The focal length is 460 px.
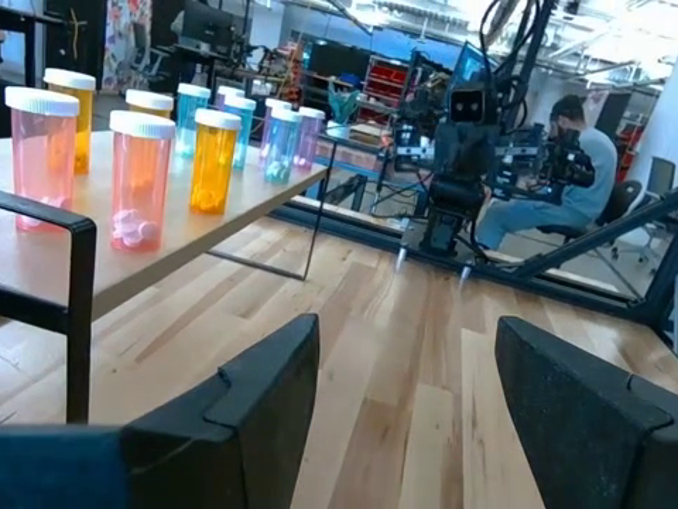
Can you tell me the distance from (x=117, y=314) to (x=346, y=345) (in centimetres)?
21.8

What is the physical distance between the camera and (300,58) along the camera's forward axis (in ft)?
13.120

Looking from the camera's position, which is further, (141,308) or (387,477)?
(141,308)

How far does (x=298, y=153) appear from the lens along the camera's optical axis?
45.4 centimetres

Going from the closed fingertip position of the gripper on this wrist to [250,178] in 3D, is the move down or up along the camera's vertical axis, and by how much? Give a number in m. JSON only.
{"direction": "up", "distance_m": 0.086}

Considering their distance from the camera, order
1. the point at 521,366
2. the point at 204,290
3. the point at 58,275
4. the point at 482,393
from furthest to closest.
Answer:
the point at 204,290
the point at 482,393
the point at 58,275
the point at 521,366

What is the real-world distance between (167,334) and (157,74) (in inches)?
193.69

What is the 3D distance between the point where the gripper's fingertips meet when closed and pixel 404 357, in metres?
0.375

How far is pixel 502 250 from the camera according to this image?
0.771 meters

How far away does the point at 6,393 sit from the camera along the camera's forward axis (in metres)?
0.325

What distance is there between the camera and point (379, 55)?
376.8 centimetres

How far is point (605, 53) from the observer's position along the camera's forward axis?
363.2 cm

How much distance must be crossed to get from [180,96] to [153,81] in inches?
190.13

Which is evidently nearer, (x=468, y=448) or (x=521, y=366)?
(x=521, y=366)

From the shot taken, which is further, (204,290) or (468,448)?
(204,290)

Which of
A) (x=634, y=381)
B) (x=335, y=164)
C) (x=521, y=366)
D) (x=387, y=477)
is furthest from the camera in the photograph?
(x=335, y=164)

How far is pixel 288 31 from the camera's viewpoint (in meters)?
4.002

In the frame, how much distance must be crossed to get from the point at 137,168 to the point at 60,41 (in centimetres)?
469.5

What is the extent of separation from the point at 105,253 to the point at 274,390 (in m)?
0.175

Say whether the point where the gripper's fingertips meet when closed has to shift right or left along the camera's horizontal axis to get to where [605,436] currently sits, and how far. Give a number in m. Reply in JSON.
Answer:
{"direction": "right", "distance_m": 0.021}

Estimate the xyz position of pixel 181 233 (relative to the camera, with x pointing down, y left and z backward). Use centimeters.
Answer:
(-1.1, 8.6, -25.9)

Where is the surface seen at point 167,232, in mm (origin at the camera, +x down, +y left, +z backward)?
(-12, 93, -256)

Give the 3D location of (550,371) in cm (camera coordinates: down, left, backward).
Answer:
(2.1, -3.8, -7.9)

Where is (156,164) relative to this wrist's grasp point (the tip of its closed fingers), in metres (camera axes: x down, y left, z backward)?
(-0.060, 0.101, -0.105)

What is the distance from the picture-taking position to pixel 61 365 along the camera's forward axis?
360mm

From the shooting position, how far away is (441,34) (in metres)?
3.739

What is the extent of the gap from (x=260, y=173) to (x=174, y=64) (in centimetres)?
487.0
